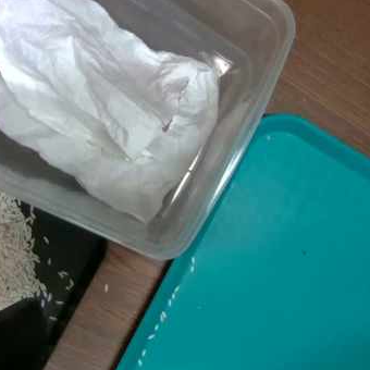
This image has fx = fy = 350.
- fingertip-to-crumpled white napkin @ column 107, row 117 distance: 19.3cm
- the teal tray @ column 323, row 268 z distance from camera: 35.5cm
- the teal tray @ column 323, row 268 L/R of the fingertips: right
